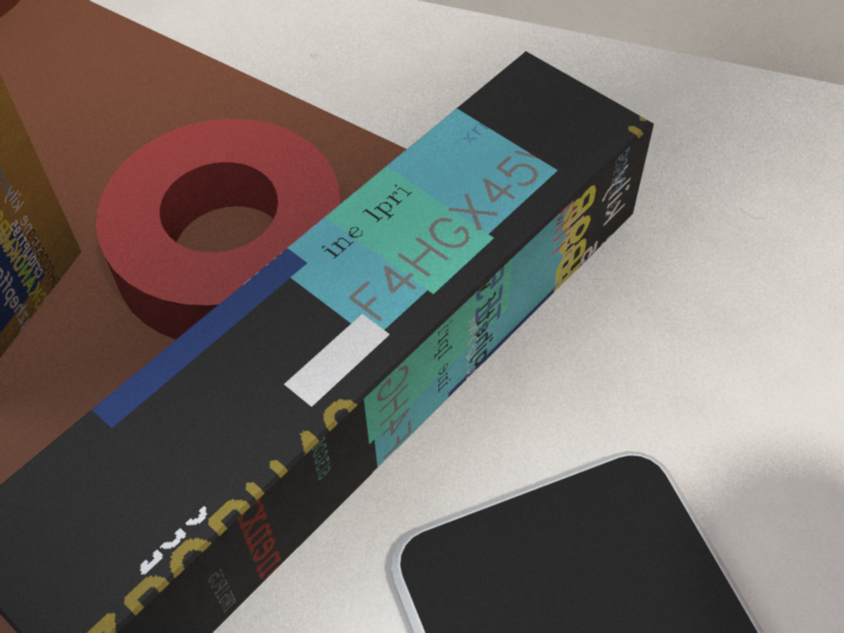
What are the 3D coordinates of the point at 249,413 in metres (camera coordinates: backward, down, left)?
(-0.226, 0.021, 0.037)

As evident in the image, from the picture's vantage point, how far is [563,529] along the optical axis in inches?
9.53

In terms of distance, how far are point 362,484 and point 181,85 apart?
15.4cm

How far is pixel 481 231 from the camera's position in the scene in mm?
253

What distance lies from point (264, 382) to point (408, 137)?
0.121 metres

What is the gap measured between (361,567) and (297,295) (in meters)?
0.065

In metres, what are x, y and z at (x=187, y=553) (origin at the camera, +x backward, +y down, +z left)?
(-0.208, 0.047, 0.046)

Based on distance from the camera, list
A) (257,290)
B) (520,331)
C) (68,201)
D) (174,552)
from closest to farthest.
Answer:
(174,552)
(257,290)
(520,331)
(68,201)

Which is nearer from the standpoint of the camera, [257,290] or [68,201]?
[257,290]

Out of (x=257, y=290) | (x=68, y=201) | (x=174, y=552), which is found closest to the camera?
(x=174, y=552)

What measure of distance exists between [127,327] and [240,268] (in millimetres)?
39

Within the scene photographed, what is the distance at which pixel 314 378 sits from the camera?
23.1cm

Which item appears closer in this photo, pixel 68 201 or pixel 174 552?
pixel 174 552

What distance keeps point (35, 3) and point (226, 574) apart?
23.2cm

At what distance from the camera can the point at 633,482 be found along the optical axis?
9.78 inches

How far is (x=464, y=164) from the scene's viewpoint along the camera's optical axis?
10.46 inches

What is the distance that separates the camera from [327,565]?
246 mm

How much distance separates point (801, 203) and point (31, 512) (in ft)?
0.735

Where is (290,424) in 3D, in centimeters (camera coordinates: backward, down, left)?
(-22.4, 2.3, 2.8)

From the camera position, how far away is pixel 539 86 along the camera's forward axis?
0.281m

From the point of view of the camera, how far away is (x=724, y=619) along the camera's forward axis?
22.9cm

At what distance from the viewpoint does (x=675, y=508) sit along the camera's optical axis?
9.62 inches
